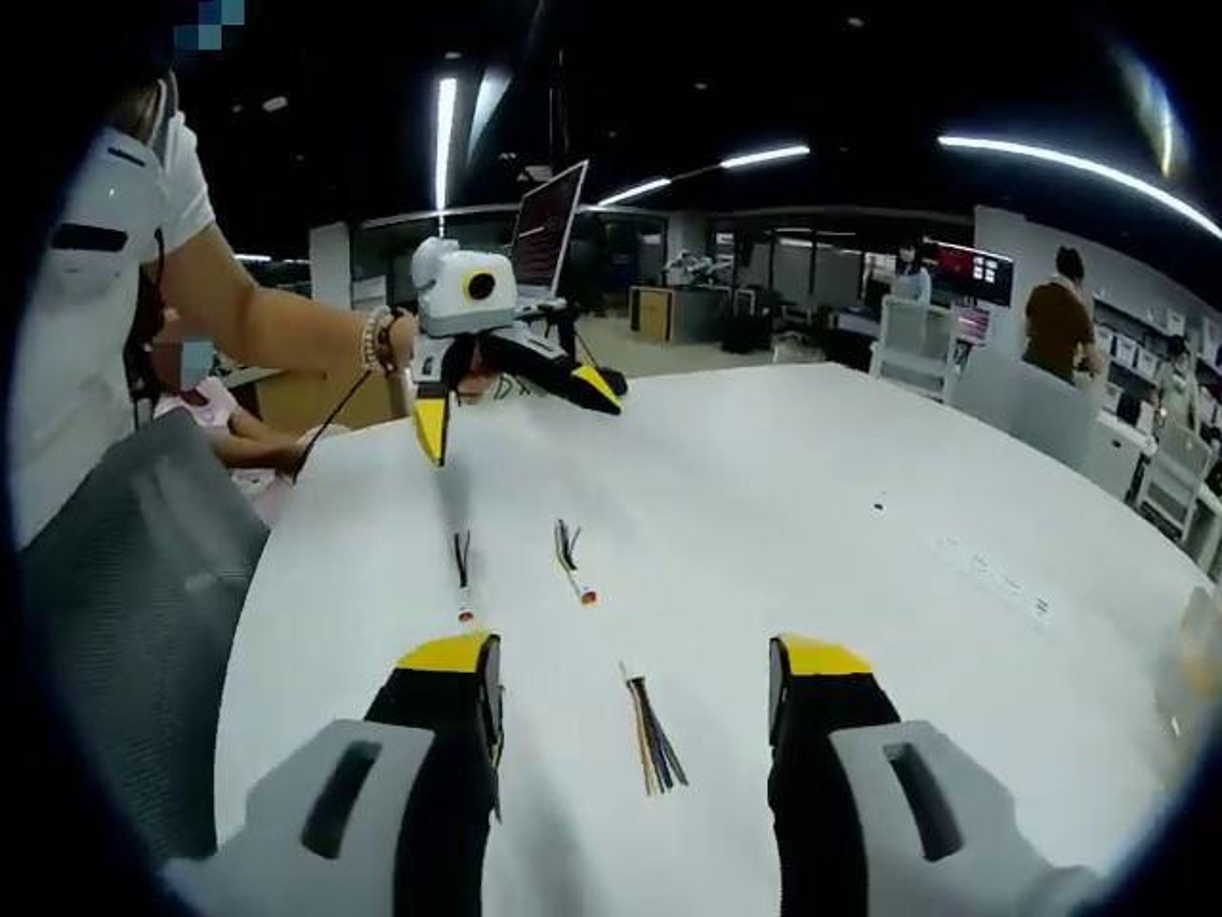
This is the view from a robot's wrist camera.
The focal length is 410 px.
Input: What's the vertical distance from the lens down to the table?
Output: About 20cm
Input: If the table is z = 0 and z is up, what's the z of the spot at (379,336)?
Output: About 16cm
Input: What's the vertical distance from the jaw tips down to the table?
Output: About 9cm
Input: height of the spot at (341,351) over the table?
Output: About 16cm
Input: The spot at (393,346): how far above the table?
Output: About 15cm
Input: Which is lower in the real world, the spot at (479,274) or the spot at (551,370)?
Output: The spot at (551,370)
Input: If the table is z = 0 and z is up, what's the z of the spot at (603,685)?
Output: About 0cm
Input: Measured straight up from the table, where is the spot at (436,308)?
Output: About 18cm
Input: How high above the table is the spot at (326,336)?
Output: About 17cm
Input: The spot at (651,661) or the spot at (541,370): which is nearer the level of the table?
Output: The spot at (651,661)
